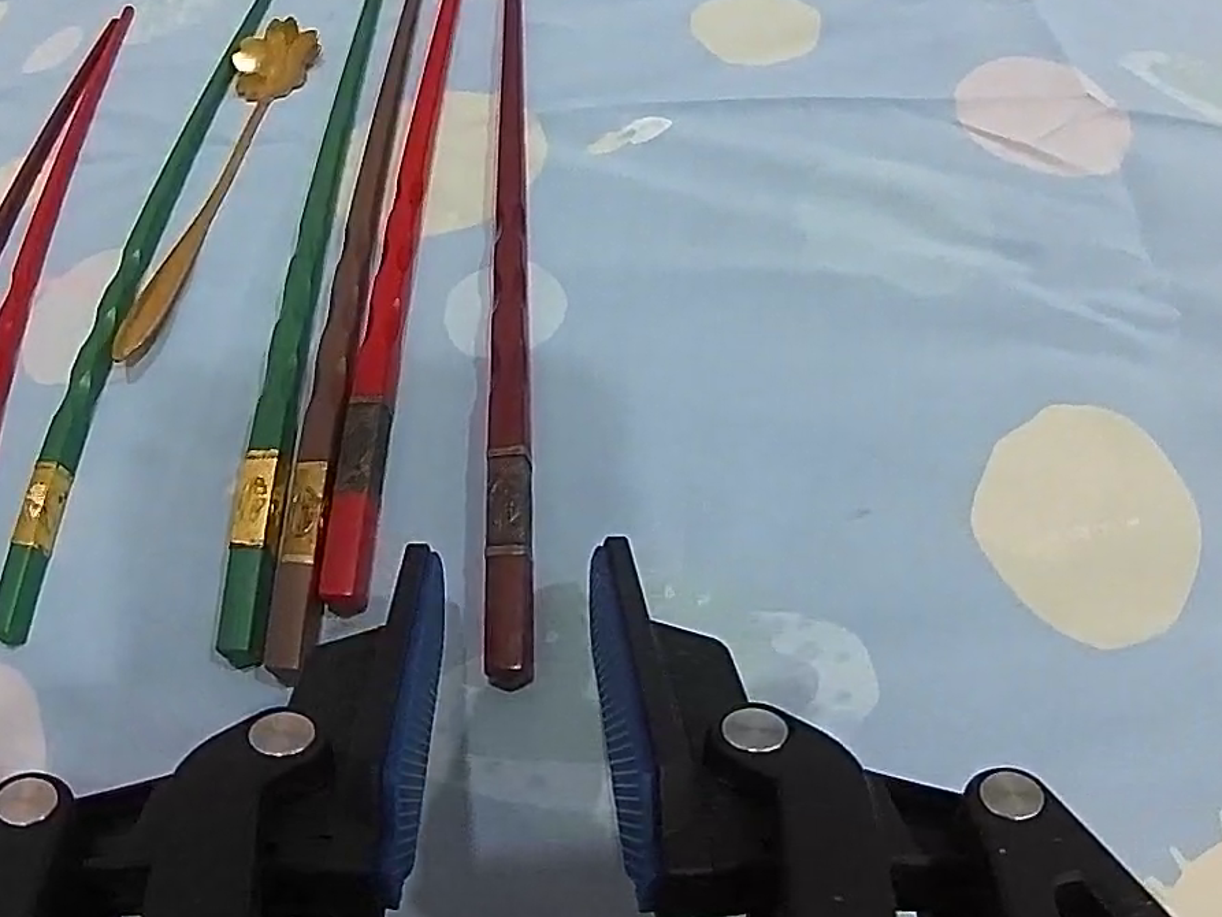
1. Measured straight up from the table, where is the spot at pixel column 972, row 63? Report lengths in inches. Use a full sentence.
The spot at pixel column 972, row 63 is 0.0in above the table.
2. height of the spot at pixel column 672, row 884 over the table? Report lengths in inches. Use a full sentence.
Relative to the table, the height of the spot at pixel column 672, row 884 is 2.2in.
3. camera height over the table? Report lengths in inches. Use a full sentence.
The lens's height over the table is 5.2in.
